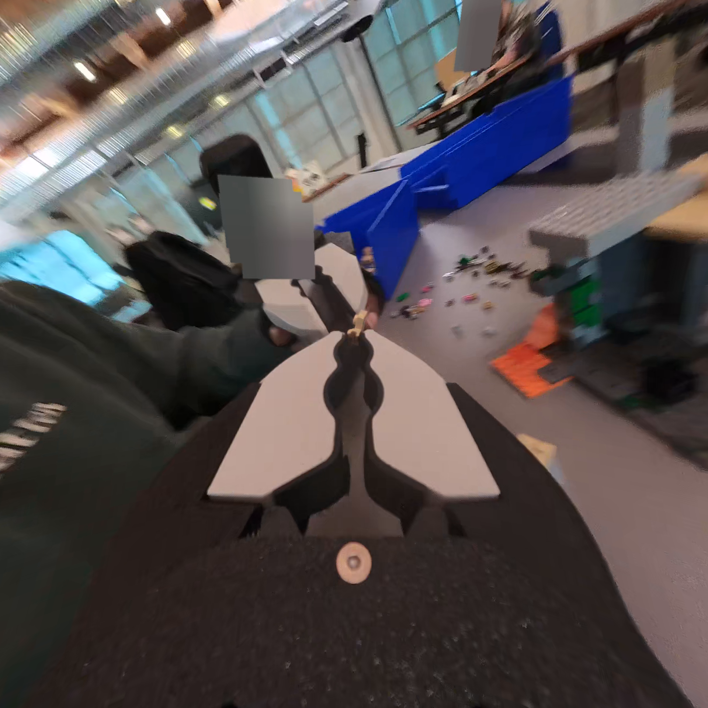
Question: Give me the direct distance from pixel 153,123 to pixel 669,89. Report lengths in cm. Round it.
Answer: 655

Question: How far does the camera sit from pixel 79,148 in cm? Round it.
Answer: 421

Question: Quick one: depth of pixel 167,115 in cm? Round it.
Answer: 470

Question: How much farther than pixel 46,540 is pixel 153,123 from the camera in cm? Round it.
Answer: 447

